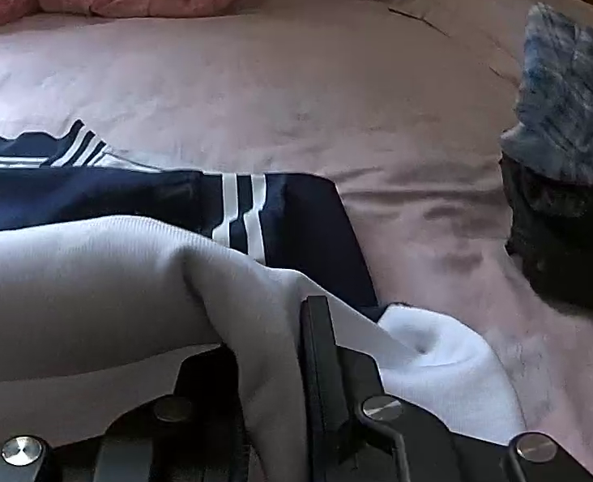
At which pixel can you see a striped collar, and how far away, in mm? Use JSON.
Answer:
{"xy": [15, 147], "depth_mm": 386}

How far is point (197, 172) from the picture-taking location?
0.321 metres

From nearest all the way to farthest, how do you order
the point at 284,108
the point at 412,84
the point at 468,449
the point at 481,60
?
1. the point at 468,449
2. the point at 284,108
3. the point at 412,84
4. the point at 481,60

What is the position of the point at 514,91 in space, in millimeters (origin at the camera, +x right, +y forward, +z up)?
(286, 581, 186)

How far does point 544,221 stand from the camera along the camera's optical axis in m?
0.287

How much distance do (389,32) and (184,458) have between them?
76.9cm

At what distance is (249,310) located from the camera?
104mm

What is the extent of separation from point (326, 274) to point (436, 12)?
68.8 centimetres

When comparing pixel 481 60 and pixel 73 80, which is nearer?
pixel 73 80

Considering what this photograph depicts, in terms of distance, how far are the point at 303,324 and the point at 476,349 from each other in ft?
0.235

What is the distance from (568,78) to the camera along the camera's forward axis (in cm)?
27.4

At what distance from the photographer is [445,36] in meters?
0.744

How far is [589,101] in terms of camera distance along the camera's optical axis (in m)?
0.274

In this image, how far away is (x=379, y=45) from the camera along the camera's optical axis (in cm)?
67.6

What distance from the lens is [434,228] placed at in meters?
0.352

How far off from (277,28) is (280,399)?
2.287 feet

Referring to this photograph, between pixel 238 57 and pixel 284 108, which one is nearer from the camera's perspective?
pixel 284 108

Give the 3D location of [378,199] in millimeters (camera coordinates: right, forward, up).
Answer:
(62, 373, 31)
